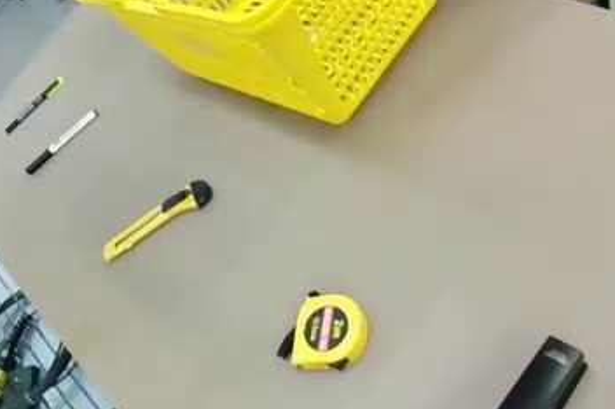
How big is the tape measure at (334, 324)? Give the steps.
Actual size ≈ 6.3 cm
Edges: (311, 367), (349, 298)
Apparent size = √((349 − 311)² + (367 − 298)²) = 79 px
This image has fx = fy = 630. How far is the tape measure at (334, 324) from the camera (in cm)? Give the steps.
Distance = focal length × actual size / apparent size = 630 × 6.3 / 79 = 50.2 cm
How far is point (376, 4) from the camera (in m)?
0.549
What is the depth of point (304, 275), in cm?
56.4
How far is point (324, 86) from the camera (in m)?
0.558
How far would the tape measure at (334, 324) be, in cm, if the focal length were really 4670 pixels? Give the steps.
Distance = focal length × actual size / apparent size = 4670 × 6.3 / 79 = 372.4 cm
